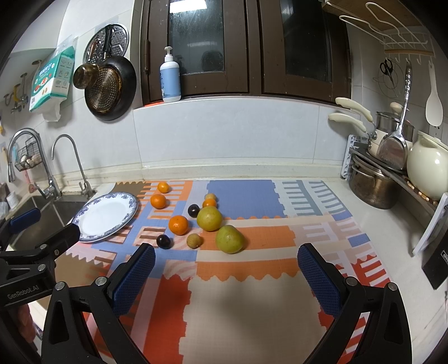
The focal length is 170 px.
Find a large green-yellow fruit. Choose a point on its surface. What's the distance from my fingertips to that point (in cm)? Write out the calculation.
Where the fingertips would meet: pixel (228, 240), depth: about 12.9 cm
Large green-yellow fruit: pixel (229, 240), depth: about 27.1 cm
Forward = object depth - fingertip depth = 27.1 - 12.9 = 14.2 cm
Right of the fingertips: about 0.3 cm
Down from the fingertips: about 4.0 cm
Distance = sqrt(forward^2 + right^2 + down^2) = sqrt(14.2^2 + 0.3^2 + 4.0^2) = 14.8 cm
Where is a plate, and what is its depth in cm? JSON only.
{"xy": [106, 214], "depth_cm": 38.4}
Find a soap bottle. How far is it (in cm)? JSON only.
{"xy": [170, 76], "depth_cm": 40.3}
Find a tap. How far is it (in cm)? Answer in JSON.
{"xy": [86, 191], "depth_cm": 47.1}
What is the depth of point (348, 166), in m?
0.49
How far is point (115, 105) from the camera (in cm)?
39.8
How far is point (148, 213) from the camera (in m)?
0.39
